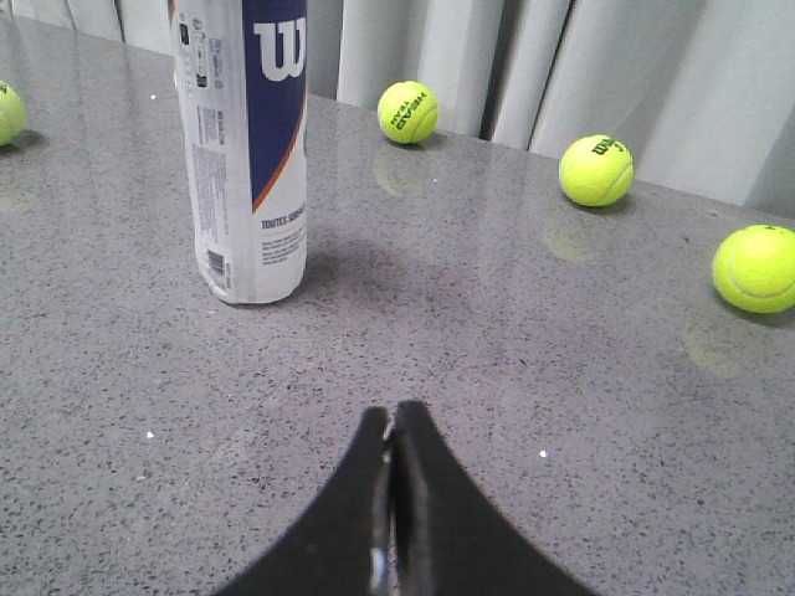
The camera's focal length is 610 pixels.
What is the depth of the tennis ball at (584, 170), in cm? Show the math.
Physical size ≈ 6.5 cm
Edges: (559, 170), (632, 170)
Size in pixels = 632 − 559 = 73 px
Depth = focal length × physical size ÷ size in pixels = 610 × 6.5 ÷ 73 = 54.3 cm
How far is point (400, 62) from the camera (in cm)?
75.2
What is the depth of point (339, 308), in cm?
42.7
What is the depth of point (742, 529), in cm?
31.5
